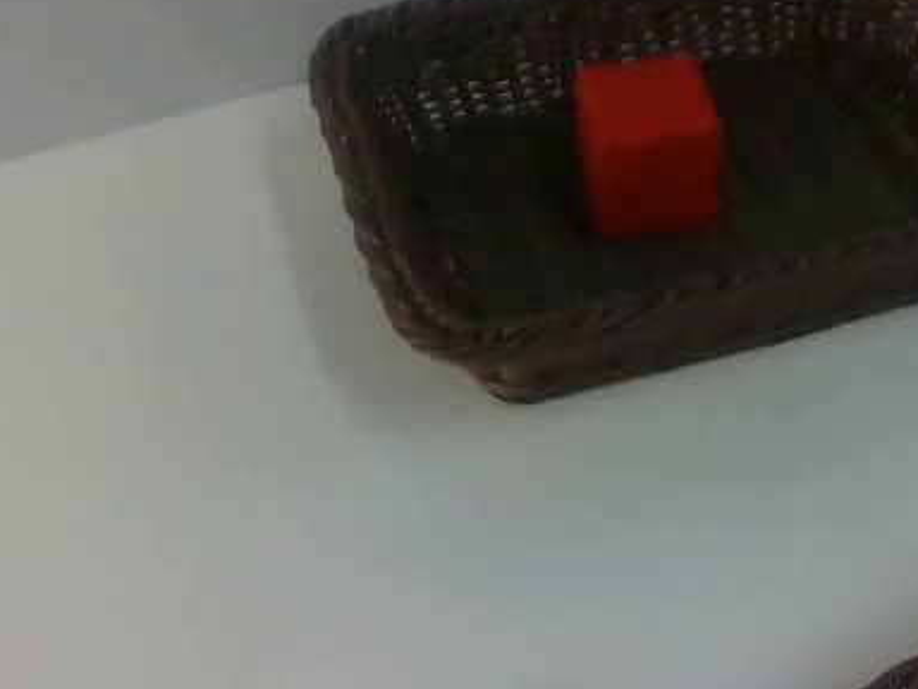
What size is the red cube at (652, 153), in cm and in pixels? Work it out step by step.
Real span ≈ 6.7 cm
Opposite edges: (643, 62), (661, 231)
Span in the image = √((661 - 643)² + (231 - 62)²) = 170 px
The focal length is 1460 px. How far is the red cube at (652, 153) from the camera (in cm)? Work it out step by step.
Distance = focal length × real span / span in the image = 1460 × 6.7 / 170 = 57.5 cm
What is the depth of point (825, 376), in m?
0.58
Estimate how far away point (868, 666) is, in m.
0.50
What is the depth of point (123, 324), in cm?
59.9
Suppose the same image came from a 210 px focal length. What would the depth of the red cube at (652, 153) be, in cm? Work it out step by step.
Distance = focal length × real span / span in the image = 210 × 6.7 / 170 = 8.3 cm
